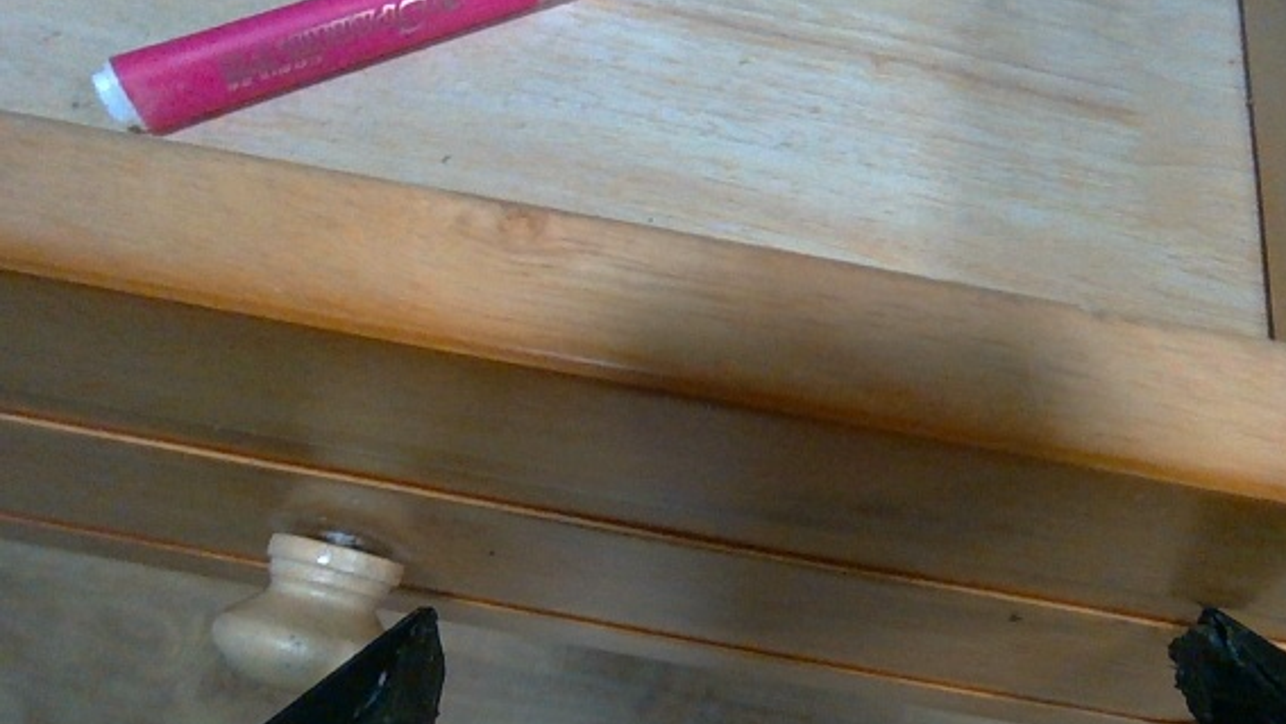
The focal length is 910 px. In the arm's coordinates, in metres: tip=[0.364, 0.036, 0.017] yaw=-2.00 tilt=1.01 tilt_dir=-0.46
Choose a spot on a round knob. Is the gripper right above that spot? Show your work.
Round knob: pixel (314, 616)
Where the gripper would land: (798, 631)
Gap right in the picture ≈ -0.058 m
Gap up in the picture ≈ 0.004 m
Picture right, in the arm's axes = (cos(yaw), sin(yaw)) = (cos(-2.00), sin(-2.00)) = (-0.416, -0.909)
Picture up, in the arm's axes = (-sin(yaw), cos(yaw)) = (0.909, -0.416)
Move = gap right × picture right + gap up × picture up = -0.058 × (-0.416, -0.909) + 0.004 × (0.909, -0.416) = (0.028, 0.051) m
Target = tip + move = (0.364, 0.036) + (0.028, 0.051) = (0.392, 0.087) m
Distance to move = √(0.028² + 0.051²) = 0.058 m
Lined up (within 0.02 m)? 0.058 ≥ 0.02, so no
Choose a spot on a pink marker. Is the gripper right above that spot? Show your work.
Pink marker: pixel (178, 82)
Where the gripper would land: (798, 631)
Gap right in the picture ≈ -0.113 m
Gap up in the picture ≈ 0.111 m
Picture right, in the arm's axes = (cos(yaw), sin(yaw)) = (cos(-2.00), sin(-2.00)) = (-0.416, -0.909)
Picture up, in the arm's axes = (-sin(yaw), cos(yaw)) = (0.909, -0.416)
Move = gap right × picture right + gap up × picture up = -0.113 × (-0.416, -0.909) + 0.111 × (0.909, -0.416) = (0.148, 0.057) m
Target = tip + move = (0.364, 0.036) + (0.148, 0.057) = (0.512, 0.093) m
Distance to move = √(0.148² + 0.057²) = 0.159 m
Lined up (within 0.02 m)? 0.159 ≥ 0.02, so no
